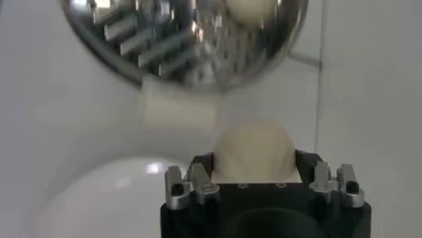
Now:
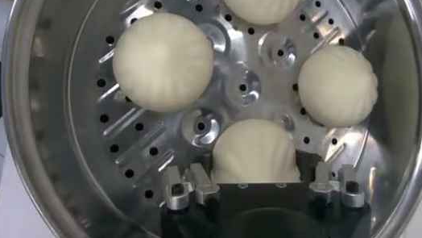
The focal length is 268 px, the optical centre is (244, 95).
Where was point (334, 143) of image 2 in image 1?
[249, 37]
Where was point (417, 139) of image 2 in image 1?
[294, 27]
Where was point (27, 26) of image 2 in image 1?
out of view
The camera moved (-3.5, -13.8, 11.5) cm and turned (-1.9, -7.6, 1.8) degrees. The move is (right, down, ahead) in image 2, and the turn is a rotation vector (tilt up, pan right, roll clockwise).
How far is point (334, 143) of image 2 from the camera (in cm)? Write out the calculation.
Match in image 1: (249, 37)
Lens distortion: small
With the camera's turn undone = (249, 37) rotated by (1.9, 7.6, -1.8) degrees = (283, 26)
Shift in y = 26 - 143 = -117 px
Pixels from centre = 26 - 95 = -69 px
Depth = (focal length × move down - pixels from centre × move ahead) / shift = (268 × (-13.8) - (-69) × 11.5) / (-117) = (-3698.4 - (-793.5)) / (-117) = -2904.9 / (-117) = 24.8 cm
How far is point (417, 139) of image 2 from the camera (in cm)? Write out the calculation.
Match in image 1: (294, 27)
Lens distortion: small
With the camera's turn undone = (294, 27) rotated by (1.9, 7.6, -1.8) degrees = (330, 13)
Shift in y = 13 - 139 = -126 px
Pixels from centre = 13 - 95 = -82 px
Depth = (focal length × move down - pixels from centre × move ahead) / shift = (268 × (-13.8) - (-82) × 11.5) / (-126) = (-3698.4 - (-943)) / (-126) = -2755.4 / (-126) = 21.9 cm
